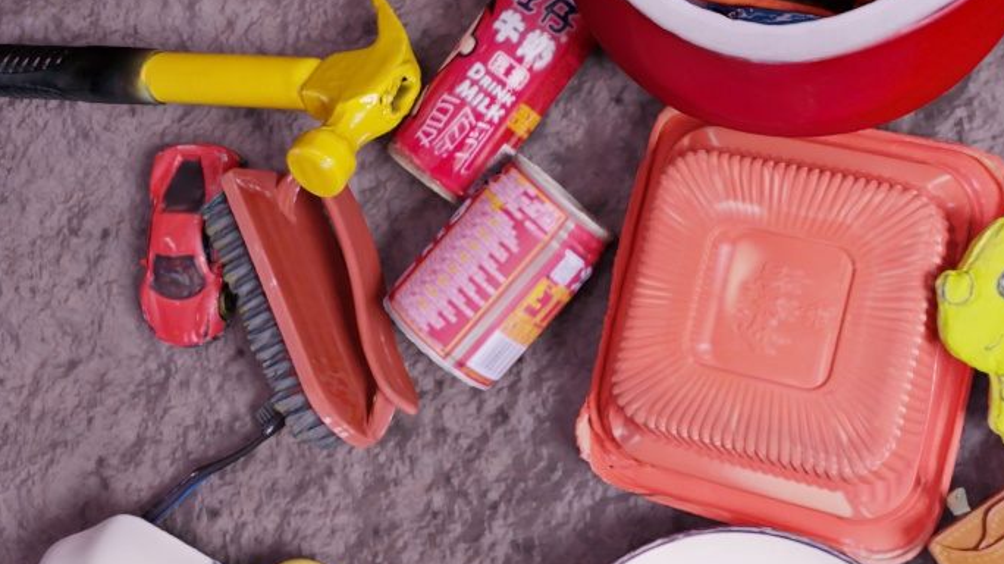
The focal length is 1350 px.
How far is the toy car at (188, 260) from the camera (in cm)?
69.9
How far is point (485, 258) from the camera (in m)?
0.590
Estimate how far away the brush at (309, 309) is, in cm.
65.2
